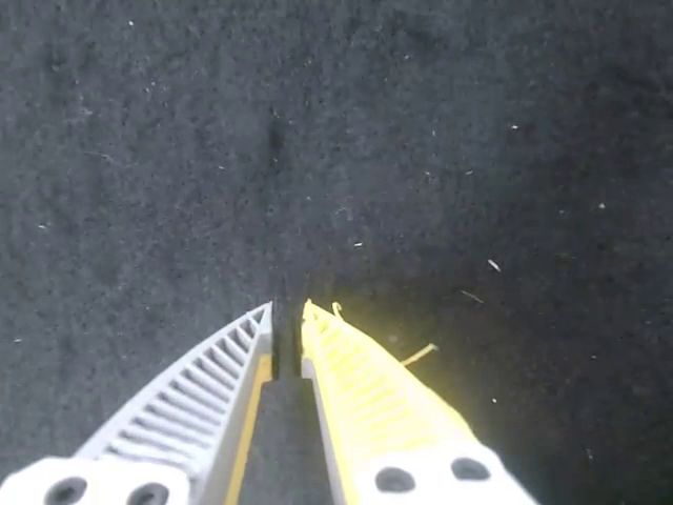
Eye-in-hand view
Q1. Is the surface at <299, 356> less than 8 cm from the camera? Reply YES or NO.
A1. NO.

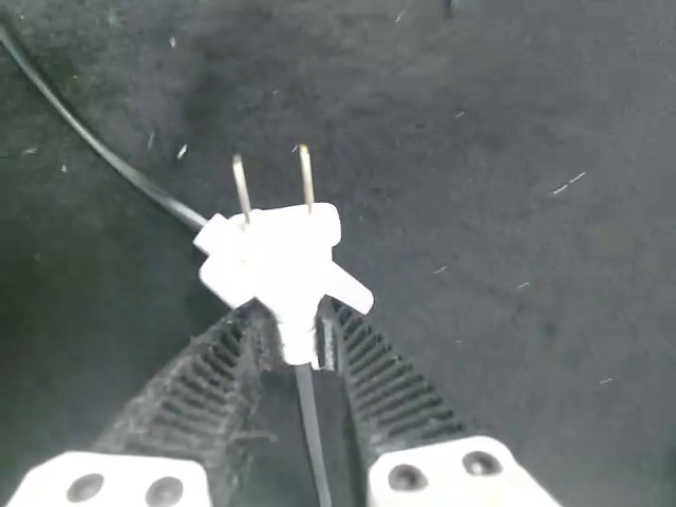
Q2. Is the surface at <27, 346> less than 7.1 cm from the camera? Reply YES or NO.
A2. NO.

